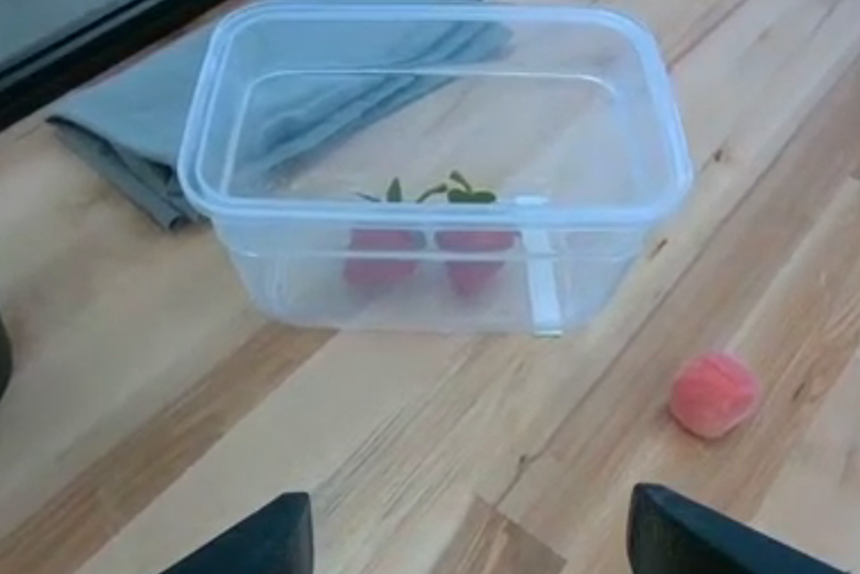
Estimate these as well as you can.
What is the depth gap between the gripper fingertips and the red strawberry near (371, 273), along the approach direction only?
17.1 centimetres
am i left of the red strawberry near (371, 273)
No
